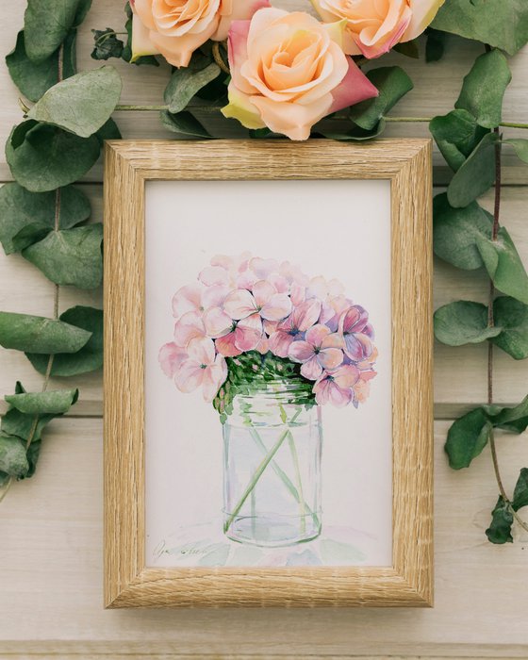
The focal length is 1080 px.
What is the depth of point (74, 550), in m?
0.47
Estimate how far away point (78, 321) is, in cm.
45.8
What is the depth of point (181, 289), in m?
0.44
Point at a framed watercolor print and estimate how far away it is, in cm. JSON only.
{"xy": [267, 373], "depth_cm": 44.1}
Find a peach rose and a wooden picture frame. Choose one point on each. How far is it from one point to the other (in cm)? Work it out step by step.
Peach rose: at (289, 72), depth ≈ 41.5 cm
Wooden picture frame: at (405, 373), depth ≈ 43.9 cm
Offset across the image ≈ 12.7 cm
Depth offset = 43.9 − 41.5 = 2.4 cm
Straight-line distance = √(offset across the image² + depth offset²) = √(12.7² + 2.4²) = 12.9 cm
